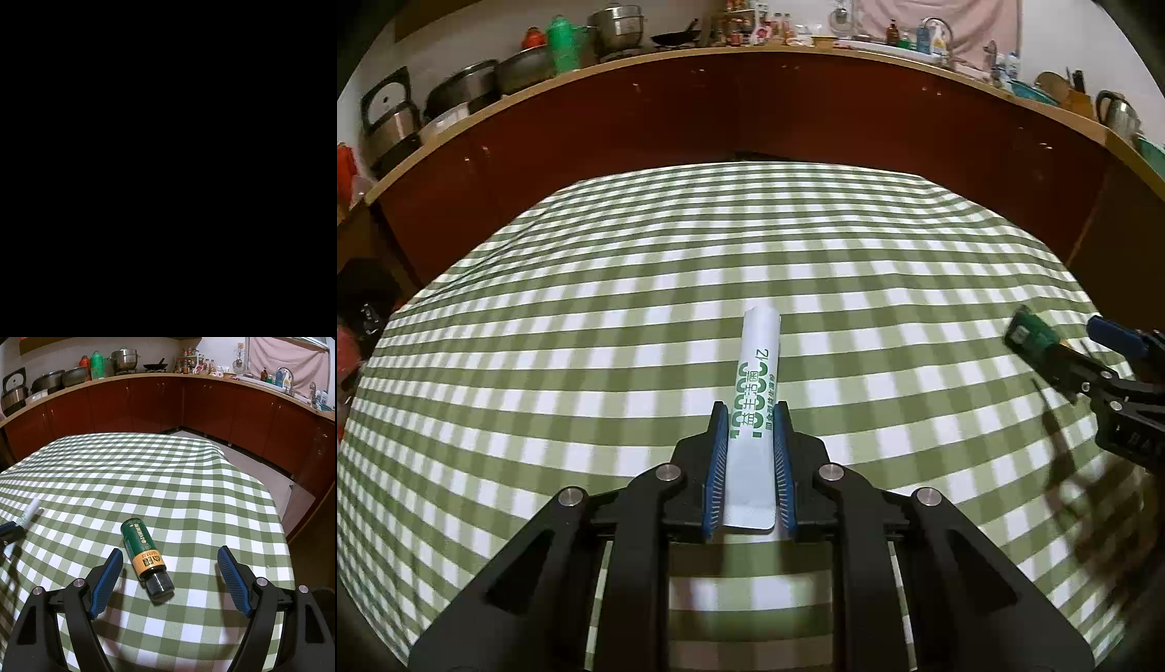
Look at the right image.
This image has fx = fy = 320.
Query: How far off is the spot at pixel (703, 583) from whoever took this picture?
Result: 9.3 cm
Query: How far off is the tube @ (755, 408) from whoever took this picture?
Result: 12.6 cm
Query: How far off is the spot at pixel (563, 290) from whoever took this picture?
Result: 20.1 cm
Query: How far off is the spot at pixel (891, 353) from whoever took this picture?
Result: 15.7 cm
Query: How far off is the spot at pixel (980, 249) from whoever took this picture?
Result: 21.7 cm
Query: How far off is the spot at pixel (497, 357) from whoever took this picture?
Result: 16.4 cm
